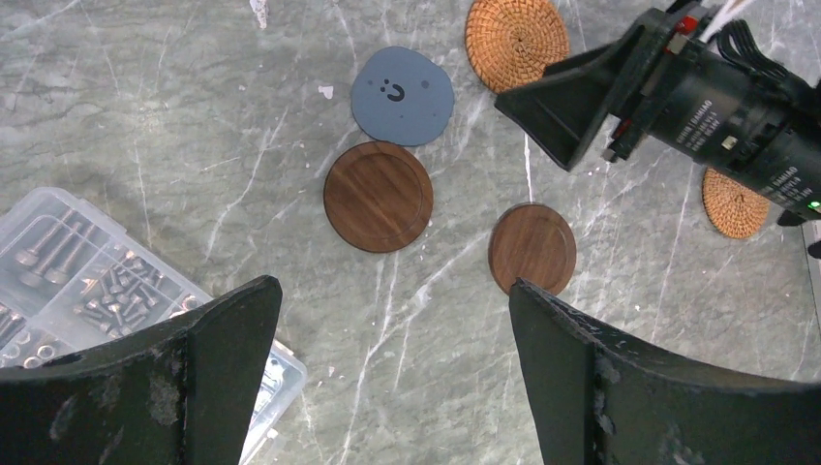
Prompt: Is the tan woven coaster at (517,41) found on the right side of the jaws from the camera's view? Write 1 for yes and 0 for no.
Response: 1

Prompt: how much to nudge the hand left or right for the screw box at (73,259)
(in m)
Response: Left: 0.217m.

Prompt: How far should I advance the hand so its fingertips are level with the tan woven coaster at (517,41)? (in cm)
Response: ~29.8cm.

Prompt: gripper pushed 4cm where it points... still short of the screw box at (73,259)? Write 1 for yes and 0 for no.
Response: 1

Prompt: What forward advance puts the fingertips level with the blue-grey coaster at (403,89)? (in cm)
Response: ~23.5cm.

